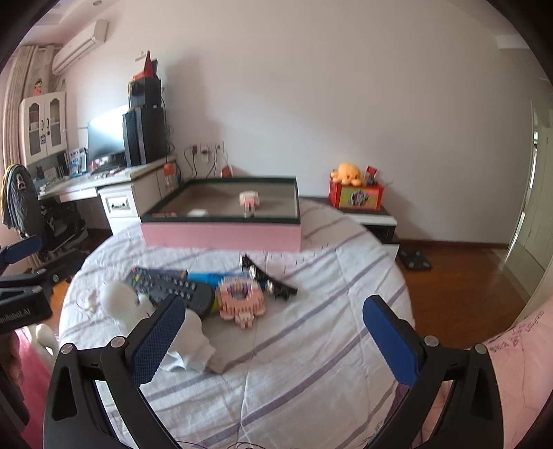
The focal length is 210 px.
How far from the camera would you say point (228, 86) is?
3.717 ft

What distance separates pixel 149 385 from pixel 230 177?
480 millimetres

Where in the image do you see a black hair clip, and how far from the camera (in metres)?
[268, 276], 0.259 metres

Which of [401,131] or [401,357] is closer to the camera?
[401,357]

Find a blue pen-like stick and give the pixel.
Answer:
[204,277]

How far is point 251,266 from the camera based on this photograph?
276 millimetres

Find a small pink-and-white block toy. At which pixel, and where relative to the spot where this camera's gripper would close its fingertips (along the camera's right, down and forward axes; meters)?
(249,200), offset (-0.053, -0.116, 0.333)

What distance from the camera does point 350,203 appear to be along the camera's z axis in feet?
4.168

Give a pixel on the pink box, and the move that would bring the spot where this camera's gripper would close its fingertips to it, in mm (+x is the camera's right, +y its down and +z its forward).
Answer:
[221, 236], offset (-82, -36, 203)

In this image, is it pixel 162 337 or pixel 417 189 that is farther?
pixel 417 189

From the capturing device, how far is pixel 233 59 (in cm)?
103.2

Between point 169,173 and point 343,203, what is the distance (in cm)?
109.3

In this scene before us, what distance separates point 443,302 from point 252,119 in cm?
177.4

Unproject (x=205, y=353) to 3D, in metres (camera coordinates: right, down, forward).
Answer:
(-0.058, 0.101, 0.157)

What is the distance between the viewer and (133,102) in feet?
3.021

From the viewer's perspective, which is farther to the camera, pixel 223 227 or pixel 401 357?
pixel 223 227

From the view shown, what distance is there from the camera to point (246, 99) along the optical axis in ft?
3.877

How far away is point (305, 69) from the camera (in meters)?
1.051

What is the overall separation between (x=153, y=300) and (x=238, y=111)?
1.356 metres

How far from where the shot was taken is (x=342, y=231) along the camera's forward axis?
386 millimetres

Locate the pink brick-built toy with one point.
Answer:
(242, 302)

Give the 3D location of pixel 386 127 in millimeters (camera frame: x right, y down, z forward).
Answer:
(792, -755, 1188)
